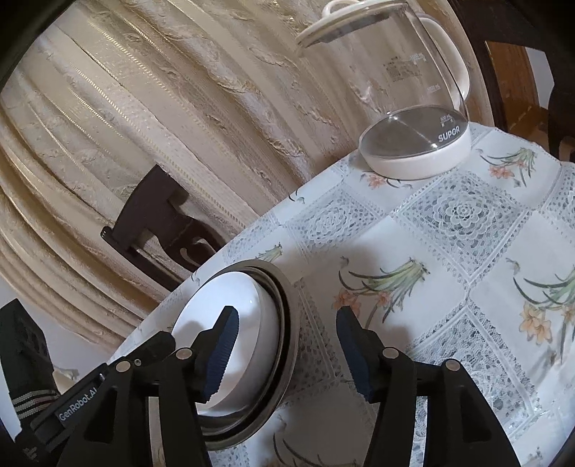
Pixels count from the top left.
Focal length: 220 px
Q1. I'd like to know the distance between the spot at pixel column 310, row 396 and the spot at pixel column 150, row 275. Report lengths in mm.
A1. About 678 mm.

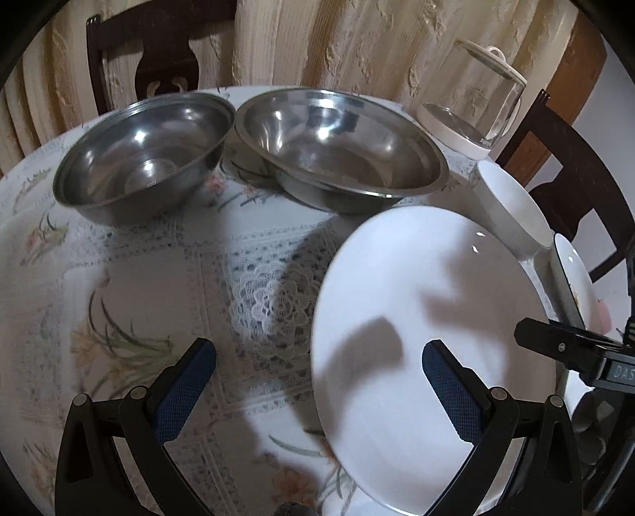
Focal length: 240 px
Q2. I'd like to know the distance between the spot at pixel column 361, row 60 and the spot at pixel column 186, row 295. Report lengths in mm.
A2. About 725 mm.

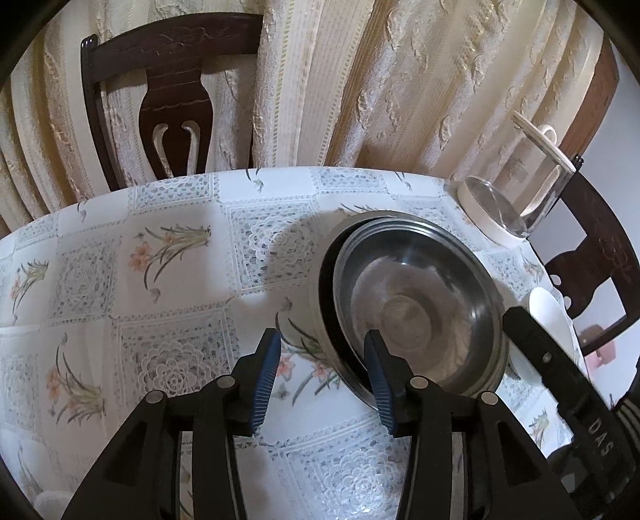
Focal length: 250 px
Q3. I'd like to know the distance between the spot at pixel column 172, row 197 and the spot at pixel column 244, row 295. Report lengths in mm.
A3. About 130 mm.

